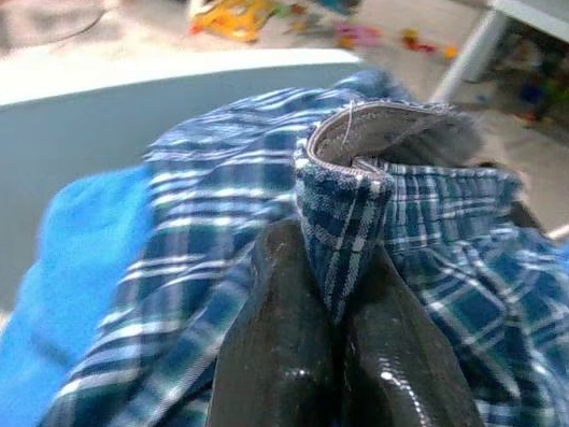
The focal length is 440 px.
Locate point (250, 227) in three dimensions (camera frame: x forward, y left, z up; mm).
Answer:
(142, 11, -5)

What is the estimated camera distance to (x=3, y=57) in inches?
46.33

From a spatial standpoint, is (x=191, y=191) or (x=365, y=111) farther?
(x=191, y=191)

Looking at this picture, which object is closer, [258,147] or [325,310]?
[325,310]

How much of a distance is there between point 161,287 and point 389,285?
0.279 ft

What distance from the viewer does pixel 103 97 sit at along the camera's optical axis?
0.911 feet

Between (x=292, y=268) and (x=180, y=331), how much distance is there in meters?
0.068

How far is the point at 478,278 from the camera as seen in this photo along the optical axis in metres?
0.126

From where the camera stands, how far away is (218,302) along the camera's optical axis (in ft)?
0.387

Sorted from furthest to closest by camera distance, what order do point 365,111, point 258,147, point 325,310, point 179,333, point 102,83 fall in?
point 102,83 → point 258,147 → point 179,333 → point 365,111 → point 325,310

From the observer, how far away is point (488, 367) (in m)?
0.115

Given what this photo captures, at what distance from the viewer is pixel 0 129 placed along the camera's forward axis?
255 millimetres

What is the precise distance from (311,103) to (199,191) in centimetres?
9.7

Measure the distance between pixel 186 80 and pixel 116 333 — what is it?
21.8 centimetres

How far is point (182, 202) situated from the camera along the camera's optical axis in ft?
0.518

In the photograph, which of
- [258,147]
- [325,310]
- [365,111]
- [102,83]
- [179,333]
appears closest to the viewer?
[325,310]

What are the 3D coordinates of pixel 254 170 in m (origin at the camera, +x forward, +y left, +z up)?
(0.170, 0.011, 0.016)

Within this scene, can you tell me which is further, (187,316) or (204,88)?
(204,88)

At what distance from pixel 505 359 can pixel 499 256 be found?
0.034m

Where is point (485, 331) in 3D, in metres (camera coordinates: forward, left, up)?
(0.117, -0.055, -0.032)

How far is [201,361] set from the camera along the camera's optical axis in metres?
0.113

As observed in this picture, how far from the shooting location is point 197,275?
0.134 meters

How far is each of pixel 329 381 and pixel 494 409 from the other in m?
0.081
